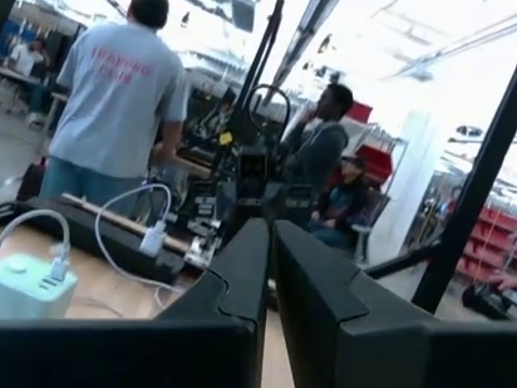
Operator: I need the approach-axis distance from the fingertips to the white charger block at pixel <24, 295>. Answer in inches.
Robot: roughly 7.1 inches
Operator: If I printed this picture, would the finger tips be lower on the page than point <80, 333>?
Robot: no
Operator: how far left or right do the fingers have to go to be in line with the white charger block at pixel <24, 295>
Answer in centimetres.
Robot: 18.5 centimetres to the left
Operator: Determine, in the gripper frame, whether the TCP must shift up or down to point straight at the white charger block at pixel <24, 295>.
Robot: down
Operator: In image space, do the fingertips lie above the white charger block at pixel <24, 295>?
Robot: yes
